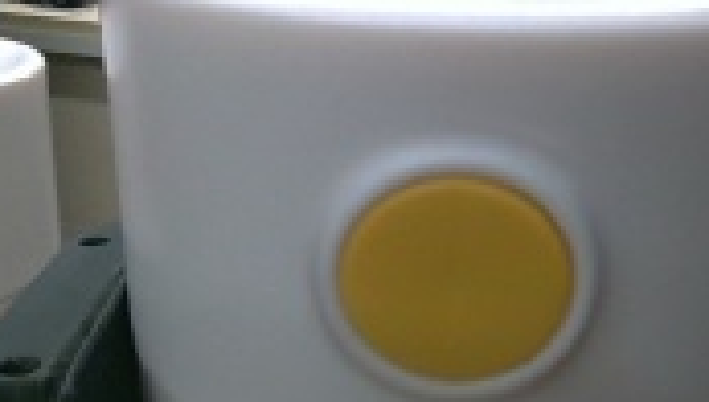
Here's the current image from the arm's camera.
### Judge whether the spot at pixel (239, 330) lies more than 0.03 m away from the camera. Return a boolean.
True

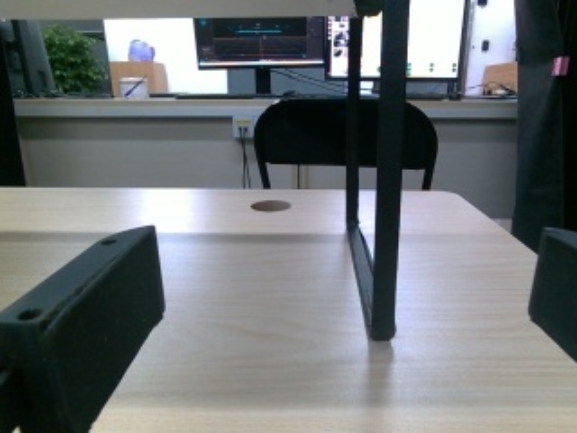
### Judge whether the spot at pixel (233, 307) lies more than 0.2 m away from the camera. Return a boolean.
True

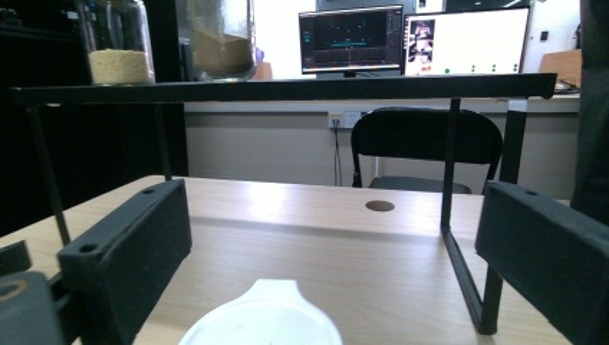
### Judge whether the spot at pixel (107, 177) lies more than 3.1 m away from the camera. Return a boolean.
False

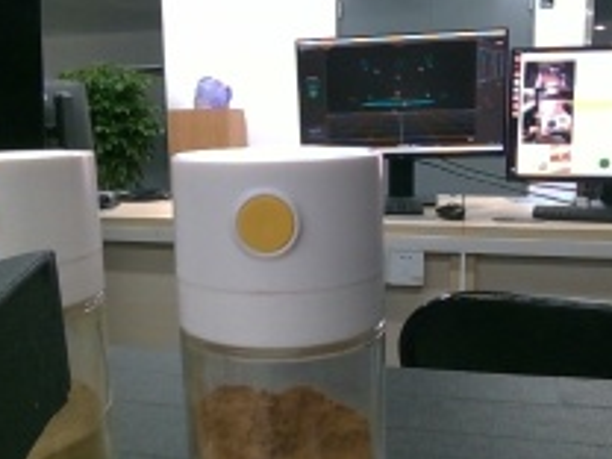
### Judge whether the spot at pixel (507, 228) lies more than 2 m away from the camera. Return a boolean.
False

